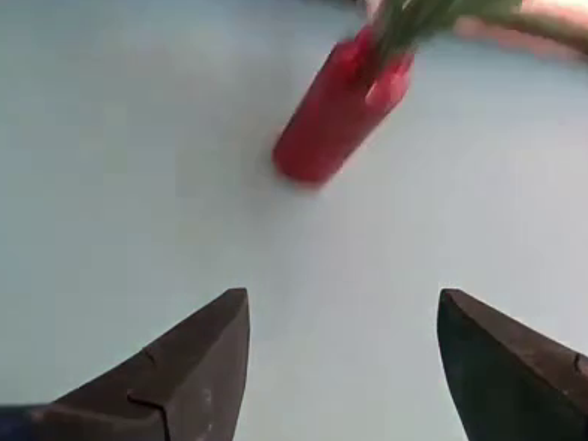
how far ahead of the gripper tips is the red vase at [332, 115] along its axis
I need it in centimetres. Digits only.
21.4

